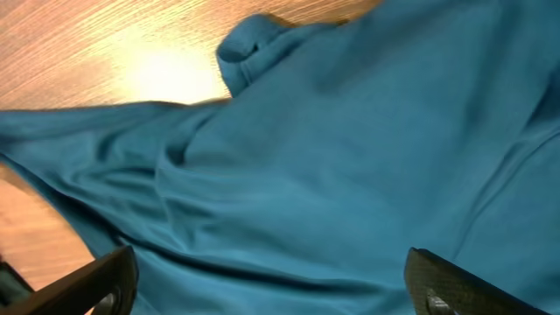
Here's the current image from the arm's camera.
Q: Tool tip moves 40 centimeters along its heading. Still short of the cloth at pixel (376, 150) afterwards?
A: Nope
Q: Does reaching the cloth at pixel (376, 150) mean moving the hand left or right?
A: right
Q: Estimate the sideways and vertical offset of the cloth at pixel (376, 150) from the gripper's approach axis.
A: 9.3 centimeters to the right, 3.5 centimeters down
